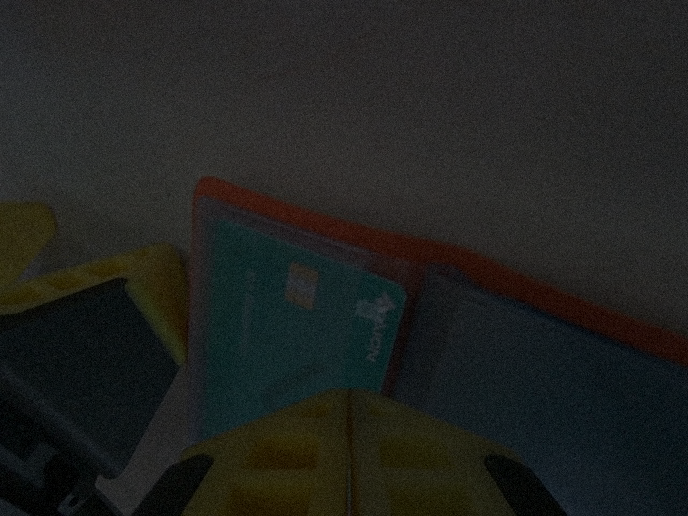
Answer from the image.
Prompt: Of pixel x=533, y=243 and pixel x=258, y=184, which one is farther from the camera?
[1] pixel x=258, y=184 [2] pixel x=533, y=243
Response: [1]

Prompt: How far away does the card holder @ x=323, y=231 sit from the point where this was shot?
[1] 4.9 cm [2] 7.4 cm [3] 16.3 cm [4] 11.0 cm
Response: [4]

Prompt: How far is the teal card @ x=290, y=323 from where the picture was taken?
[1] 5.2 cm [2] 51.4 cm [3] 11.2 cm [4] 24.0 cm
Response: [3]

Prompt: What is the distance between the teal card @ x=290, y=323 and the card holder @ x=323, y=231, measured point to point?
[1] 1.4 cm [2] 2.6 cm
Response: [2]

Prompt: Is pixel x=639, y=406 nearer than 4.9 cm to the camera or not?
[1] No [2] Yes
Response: [1]

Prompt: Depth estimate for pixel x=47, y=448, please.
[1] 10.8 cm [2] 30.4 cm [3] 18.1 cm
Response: [1]

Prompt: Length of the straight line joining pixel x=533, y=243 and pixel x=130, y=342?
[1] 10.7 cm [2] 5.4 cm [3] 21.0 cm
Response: [1]

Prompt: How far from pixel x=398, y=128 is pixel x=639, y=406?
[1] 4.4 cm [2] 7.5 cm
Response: [2]

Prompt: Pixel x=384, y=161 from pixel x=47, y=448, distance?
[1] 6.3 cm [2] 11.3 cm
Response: [2]

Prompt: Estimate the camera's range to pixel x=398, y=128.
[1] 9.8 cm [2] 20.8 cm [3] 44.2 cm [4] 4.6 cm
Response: [1]

